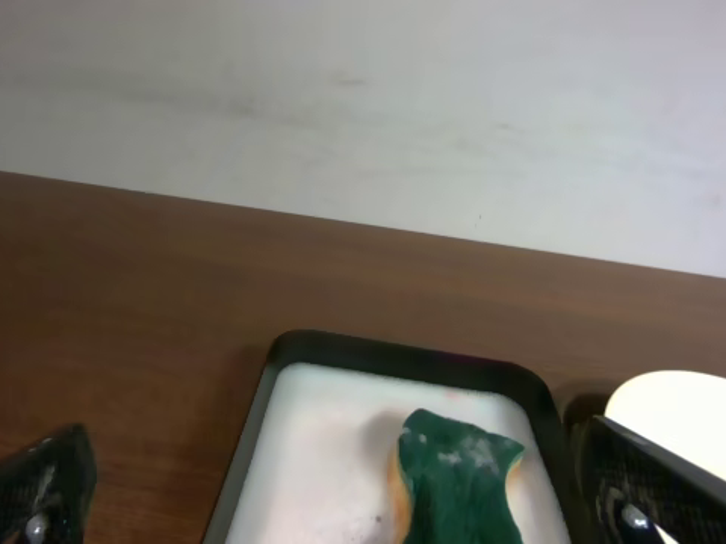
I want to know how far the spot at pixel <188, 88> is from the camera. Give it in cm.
54.2 cm
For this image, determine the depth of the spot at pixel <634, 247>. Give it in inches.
23.1 in
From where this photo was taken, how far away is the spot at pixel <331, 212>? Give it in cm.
59.7 cm
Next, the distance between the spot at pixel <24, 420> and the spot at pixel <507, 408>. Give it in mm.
306 mm
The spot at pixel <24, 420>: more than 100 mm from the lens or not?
Yes
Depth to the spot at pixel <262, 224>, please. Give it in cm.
55.9 cm
